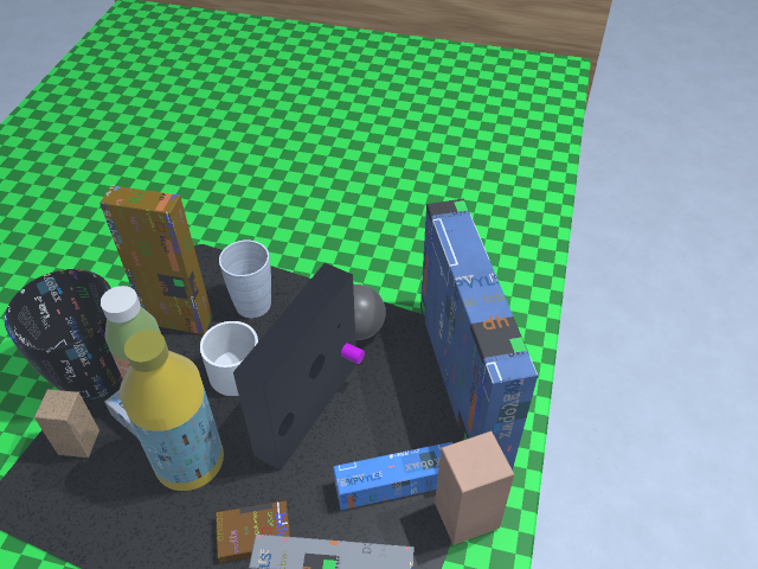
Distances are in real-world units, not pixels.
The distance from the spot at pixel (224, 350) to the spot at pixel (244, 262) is 9.7 centimeters.
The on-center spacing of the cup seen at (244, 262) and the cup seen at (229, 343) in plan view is 9.0 centimeters.
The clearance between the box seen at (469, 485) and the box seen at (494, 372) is 1.0 centimeters.
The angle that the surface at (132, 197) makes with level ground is 0°.
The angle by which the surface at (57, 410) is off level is 0°.
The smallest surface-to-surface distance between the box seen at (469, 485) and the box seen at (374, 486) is 0.9 centimeters.
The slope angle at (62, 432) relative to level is 90°.
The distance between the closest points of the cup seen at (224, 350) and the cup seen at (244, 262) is 3.8 centimeters.
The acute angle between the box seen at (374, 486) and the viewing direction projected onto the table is 77°.
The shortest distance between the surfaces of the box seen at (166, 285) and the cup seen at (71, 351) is 2.7 centimeters.
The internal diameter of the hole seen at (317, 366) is 2.6 centimeters.
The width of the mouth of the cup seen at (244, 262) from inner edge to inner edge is 4.7 centimeters.
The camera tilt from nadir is 41°.
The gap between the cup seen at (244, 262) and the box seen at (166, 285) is 2.0 centimeters.
